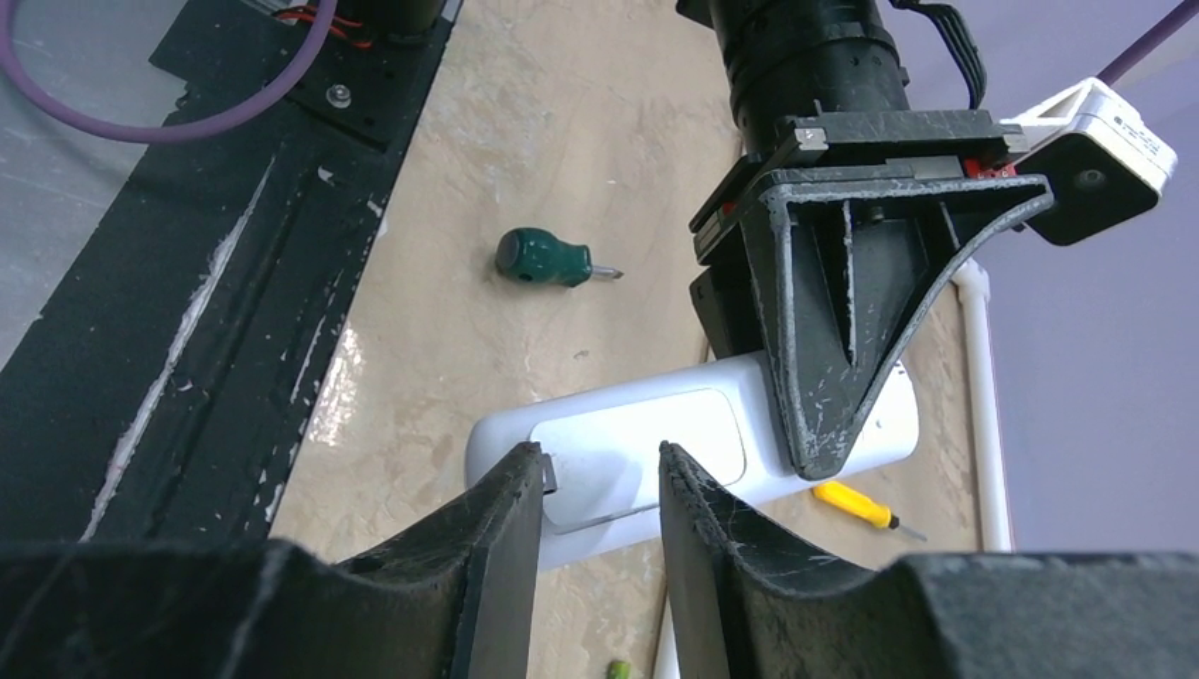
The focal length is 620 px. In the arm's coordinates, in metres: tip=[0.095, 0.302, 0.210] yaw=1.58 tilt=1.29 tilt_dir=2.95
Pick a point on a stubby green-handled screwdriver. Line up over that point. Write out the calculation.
Stubby green-handled screwdriver: pixel (539, 258)
Spot straight below the gripper: (573, 467)
Gap right in the picture ≈ 0.061 m, after correcting for the viewing angle (in raw pixels, the point is left of the landing spot)
Gap up in the picture ≈ 0.160 m
Picture right, in the arm's axes = (cos(yaw), sin(yaw)) = (cos(1.58), sin(1.58)) = (-0.009, 1.000)
Picture up, in the arm's axes = (-sin(yaw), cos(yaw)) = (-1.000, -0.009)
Move = gap right · picture right + gap up · picture up = 0.061 · (-0.009, 1.000) + 0.160 · (-1.000, -0.009) = (-0.161, 0.060) m
Goal = tip + move = (0.095, 0.302) + (-0.161, 0.060) = (-0.066, 0.362) m
Length of the move = √((-0.161)² + 0.060²) = 0.172 m
Lined up before the move (within 0.02 m)? 0.172 ≥ 0.02, so no
